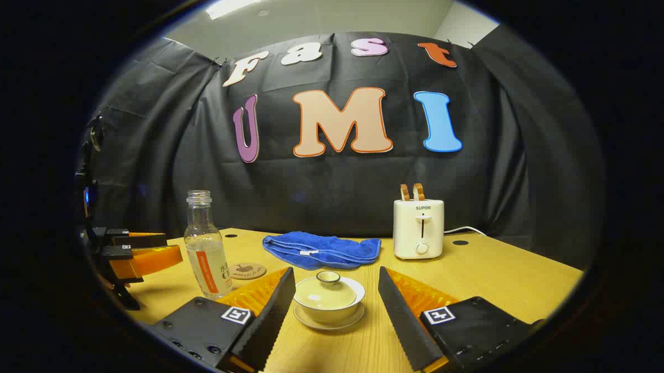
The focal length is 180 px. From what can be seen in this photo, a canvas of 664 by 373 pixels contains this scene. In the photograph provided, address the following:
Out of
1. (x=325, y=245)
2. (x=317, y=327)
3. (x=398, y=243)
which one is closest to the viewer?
(x=317, y=327)

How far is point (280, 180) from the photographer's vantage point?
72.2 cm

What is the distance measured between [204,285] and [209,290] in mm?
12

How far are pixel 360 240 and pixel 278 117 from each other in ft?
2.220

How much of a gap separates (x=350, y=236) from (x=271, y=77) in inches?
37.86

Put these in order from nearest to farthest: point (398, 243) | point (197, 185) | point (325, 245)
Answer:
point (398, 243), point (325, 245), point (197, 185)

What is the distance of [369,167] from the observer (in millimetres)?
665

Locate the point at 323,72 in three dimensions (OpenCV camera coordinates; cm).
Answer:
(-4.8, -61.1, 68.9)

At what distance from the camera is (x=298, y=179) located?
71.2cm

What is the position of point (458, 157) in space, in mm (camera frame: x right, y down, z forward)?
(499, -136, 578)

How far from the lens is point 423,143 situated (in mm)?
619

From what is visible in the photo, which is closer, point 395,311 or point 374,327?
point 395,311

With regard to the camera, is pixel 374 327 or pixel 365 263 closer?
pixel 374 327

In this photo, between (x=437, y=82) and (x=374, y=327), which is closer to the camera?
(x=374, y=327)

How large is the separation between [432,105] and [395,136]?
0.824ft

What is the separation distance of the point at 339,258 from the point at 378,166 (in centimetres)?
41.2

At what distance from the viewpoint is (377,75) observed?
0.654m

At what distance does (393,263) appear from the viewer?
41.8 centimetres

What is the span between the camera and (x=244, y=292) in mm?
91

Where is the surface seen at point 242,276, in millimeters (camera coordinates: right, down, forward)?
(-194, 213, 302)

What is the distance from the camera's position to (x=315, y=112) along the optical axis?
0.678 m

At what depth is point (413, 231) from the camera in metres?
0.413

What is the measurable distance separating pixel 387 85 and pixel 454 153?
43.8 cm
